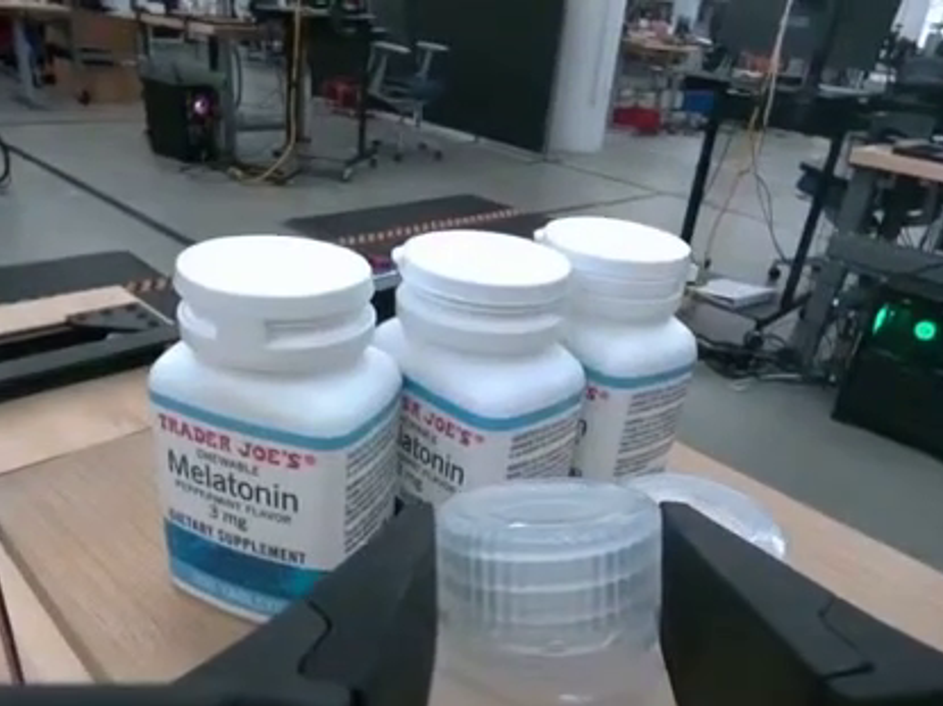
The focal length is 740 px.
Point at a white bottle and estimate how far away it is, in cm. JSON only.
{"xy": [273, 384], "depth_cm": 14.3}
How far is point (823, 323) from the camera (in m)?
2.74
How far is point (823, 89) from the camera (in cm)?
246.4
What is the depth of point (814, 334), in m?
2.78
